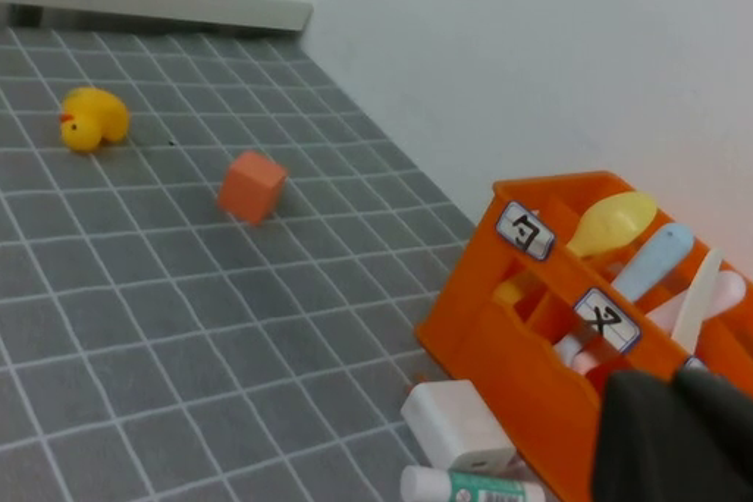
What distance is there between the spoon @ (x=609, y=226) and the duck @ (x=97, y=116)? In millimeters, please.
approx 362 millimeters

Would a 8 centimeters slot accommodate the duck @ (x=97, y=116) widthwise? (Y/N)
Y

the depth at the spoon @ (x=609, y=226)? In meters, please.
Looks like 0.573 meters.

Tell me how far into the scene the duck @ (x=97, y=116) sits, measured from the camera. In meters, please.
0.646 meters or so.

